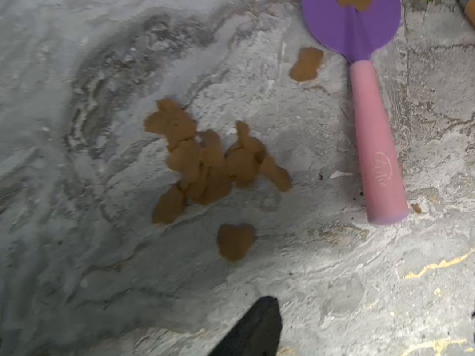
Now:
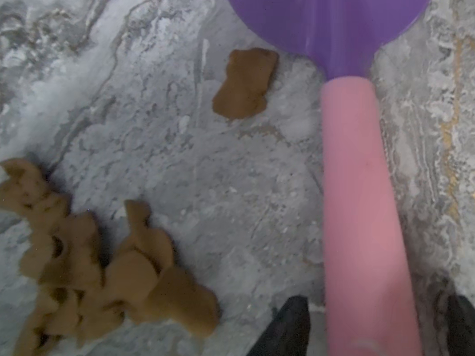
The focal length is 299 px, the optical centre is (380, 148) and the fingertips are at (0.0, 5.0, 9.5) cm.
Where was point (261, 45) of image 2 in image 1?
[315, 46]
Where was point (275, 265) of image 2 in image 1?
[322, 154]
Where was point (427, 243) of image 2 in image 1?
[396, 139]
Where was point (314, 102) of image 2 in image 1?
[342, 74]
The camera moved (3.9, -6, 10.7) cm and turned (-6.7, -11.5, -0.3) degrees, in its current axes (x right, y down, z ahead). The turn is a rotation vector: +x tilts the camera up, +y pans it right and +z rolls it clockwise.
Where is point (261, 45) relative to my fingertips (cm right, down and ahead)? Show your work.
Match in image 1: (315, 46)
Lens distortion: small
With the camera's turn undone = (315, 46) rotated by (6.7, 11.5, 0.3) degrees = (375, 8)
Parallax in x = 375 - 261 = 114 px
Pixels from centre = 375 - 380 = -5 px
Depth = (focal length × move right - pixels from centre × move ahead) / parallax = (299 × 3.9 - (-5) × 10.7) / 114 = (1166.1 - (-53.5)) / 114 = 1219.6 / 114 = 10.7 cm
Right of the camera ≈ -4.3 cm
Down from the camera ≈ -3.4 cm
From the fingertips = (right, down, depth) - fingertips = (-4.3, -3.4, 10.7) - (0.0, 5.0, 9.5) = (-4.3, -8.4, 1.2) cm
Between the fingers? no
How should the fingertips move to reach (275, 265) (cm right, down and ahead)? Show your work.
Match in image 1: (322, 154)
Lens distortion: small
With the camera's turn undone = (322, 154) rotated by (6.7, 11.5, 0.3) degrees = (383, 119)
Parallax in y = 119 - 265 = -146 px
Pixels from centre = 119 - 148 = -29 px
Depth = (focal length × move down - pixels from centre × move ahead) / parallax = (299 × (-6) - (-29) × 10.7) / (-146) = (-1794 - (-310.3)) / (-146) = -1483.7 / (-146) = 10.2 cm
Right of the camera ≈ -3.5 cm
Down from the camera ≈ 3.7 cm
From the fingertips = (right, down, depth) - fingertips = (-3.5, 3.7, 10.2) - (0.0, 5.0, 9.5) = (-3.5, -1.3, 0.7) cm
Between the fingers? maybe
